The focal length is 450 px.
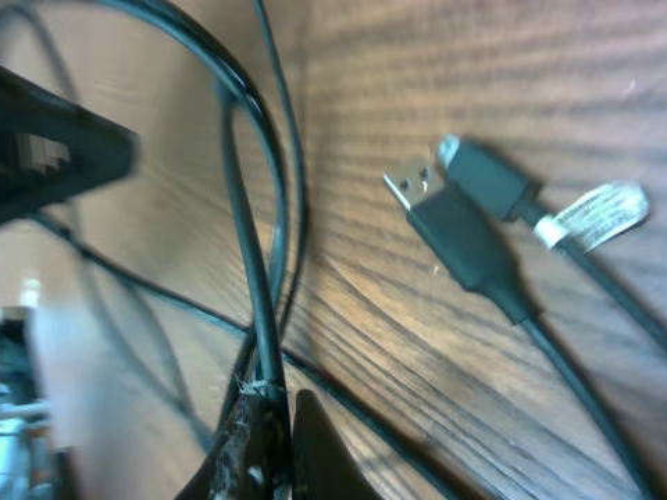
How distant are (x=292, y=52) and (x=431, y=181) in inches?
3.81

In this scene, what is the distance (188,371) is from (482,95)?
212mm

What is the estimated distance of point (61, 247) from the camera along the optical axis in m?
0.603

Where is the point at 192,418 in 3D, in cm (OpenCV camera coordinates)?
(-8.0, 9.6, 24.8)

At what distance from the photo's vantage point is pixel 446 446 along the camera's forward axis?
125 millimetres

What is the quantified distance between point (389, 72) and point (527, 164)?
5.8cm

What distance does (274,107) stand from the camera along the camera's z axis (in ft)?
0.650

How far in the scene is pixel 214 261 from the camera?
0.236 m

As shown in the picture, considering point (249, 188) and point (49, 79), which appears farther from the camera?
point (49, 79)

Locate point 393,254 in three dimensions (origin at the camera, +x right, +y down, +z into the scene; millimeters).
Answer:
(18, 1, 143)

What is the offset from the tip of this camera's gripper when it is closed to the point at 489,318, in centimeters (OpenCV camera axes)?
(4.8, -1.7, 2.4)

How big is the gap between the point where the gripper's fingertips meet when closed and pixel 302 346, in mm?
81

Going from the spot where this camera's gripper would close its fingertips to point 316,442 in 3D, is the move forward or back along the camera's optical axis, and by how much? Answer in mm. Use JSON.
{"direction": "back", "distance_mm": 24}

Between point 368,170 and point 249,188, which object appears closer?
point 368,170

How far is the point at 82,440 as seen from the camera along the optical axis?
46.2 centimetres

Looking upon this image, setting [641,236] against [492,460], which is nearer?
[641,236]

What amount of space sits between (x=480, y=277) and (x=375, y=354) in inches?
1.89

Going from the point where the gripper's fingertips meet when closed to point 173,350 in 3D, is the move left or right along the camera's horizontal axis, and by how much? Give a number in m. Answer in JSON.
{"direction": "left", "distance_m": 0.091}

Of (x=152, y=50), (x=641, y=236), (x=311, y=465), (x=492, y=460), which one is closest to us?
(x=311, y=465)

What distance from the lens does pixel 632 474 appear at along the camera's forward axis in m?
0.093

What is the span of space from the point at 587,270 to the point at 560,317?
1.2 centimetres

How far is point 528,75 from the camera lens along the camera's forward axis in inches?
4.45

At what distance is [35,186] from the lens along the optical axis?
0.151 metres

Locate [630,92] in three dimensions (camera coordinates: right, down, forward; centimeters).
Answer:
(6.0, -3.2, 9.7)

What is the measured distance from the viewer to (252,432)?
0.072m

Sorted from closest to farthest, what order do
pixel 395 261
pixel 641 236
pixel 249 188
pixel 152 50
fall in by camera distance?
pixel 641 236 < pixel 395 261 < pixel 249 188 < pixel 152 50

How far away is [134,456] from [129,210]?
191mm
